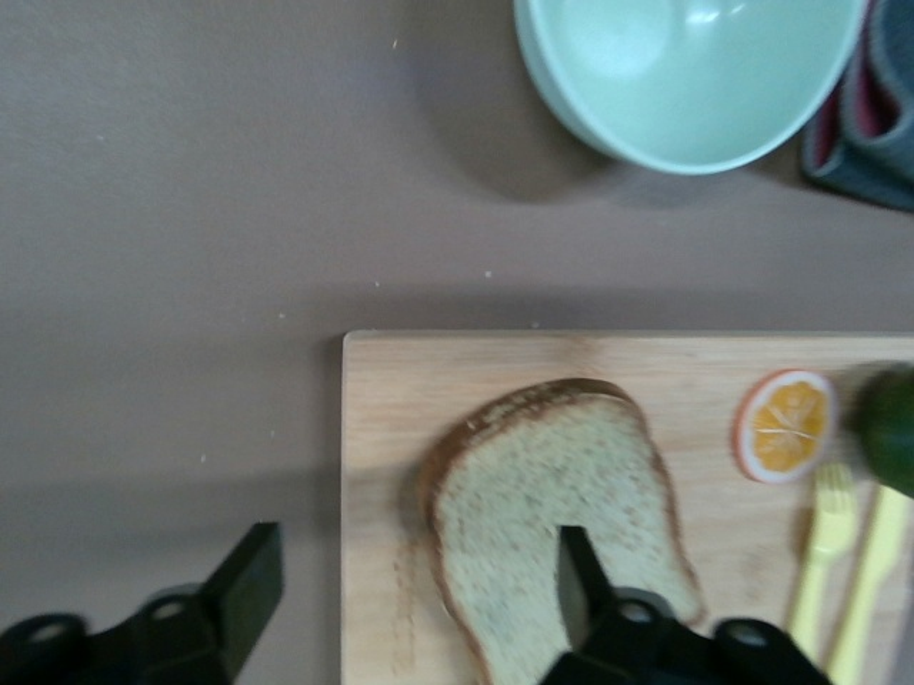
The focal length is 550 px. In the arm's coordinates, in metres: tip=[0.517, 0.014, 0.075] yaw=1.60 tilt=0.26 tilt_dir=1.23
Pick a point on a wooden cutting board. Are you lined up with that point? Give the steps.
Wooden cutting board: pixel (386, 470)
Going straight down, the gripper lands at: (393, 458)
Error right in the image ≈ -0.003 m
Error up in the image ≈ -0.005 m
Image right, in the arm's axes = (cos(yaw), sin(yaw)) = (cos(1.60), sin(1.60)) = (-0.029, 1.000)
Image up, in the arm's axes = (-sin(yaw), cos(yaw)) = (-1.000, -0.029)
Move = error right · image right + error up · image up = -0.003 · (-0.029, 1.000) + (-0.005) · (-1.000, -0.029) = (0.005, -0.003) m
New position = tip + move = (0.517, 0.014) + (0.005, -0.003) = (0.522, 0.011) m
Distance to move = √(0.005² + (-0.003)²) = 0.006 m
Lined up (within 0.02 m)? 0.006 < 0.02, so yes
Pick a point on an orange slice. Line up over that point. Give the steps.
Orange slice: pixel (784, 427)
Going straight down, the gripper lands at: (393, 458)
Error right in the image ≈ 0.190 m
Error up in the image ≈ -0.006 m (measured in the arm's xy plane; from this camera angle, the point appears above the landing spot)
Image right, in the arm's axes = (cos(yaw), sin(yaw)) = (cos(1.60), sin(1.60)) = (-0.029, 1.000)
Image up, in the arm's axes = (-sin(yaw), cos(yaw)) = (-1.000, -0.029)
Move = error right · image right + error up · image up = 0.190 · (-0.029, 1.000) + (-0.006) · (-1.000, -0.029) = (0.000, 0.190) m
New position = tip + move = (0.517, 0.014) + (0.000, 0.190) = (0.517, 0.204) m
Distance to move = √(0.000² + 0.190²) = 0.190 m
Lined up to begin with (within 0.02 m)? 0.190 ≥ 0.02, so no
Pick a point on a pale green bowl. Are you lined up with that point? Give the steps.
Pale green bowl: pixel (684, 72)
Going straight down, the gripper lands at: (393, 458)
Error right in the image ≈ 0.121 m
Error up in the image ≈ 0.152 m
Image right, in the arm's axes = (cos(yaw), sin(yaw)) = (cos(1.60), sin(1.60)) = (-0.029, 1.000)
Image up, in the arm's axes = (-sin(yaw), cos(yaw)) = (-1.000, -0.029)
Move = error right · image right + error up · image up = 0.121 · (-0.029, 1.000) + 0.152 · (-1.000, -0.029) = (-0.156, 0.117) m
New position = tip + move = (0.517, 0.014) + (-0.156, 0.117) = (0.361, 0.131) m
Distance to move = √((-0.156)² + 0.117²) = 0.195 m
Lined up (within 0.02 m)? 0.195 ≥ 0.02, so no
